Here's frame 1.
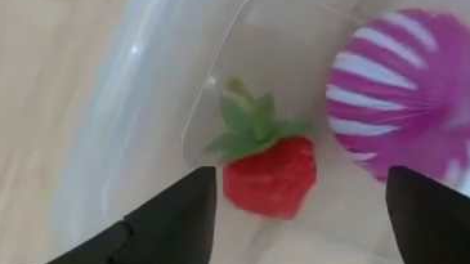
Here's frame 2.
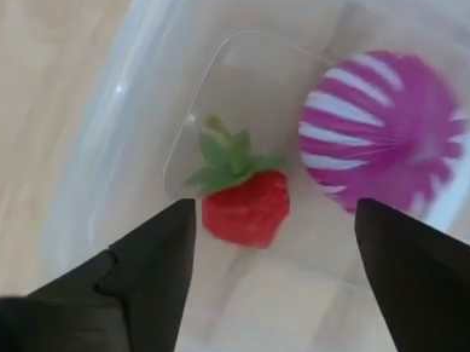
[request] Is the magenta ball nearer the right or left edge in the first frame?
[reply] right
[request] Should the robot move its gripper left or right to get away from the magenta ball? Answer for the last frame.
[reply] left
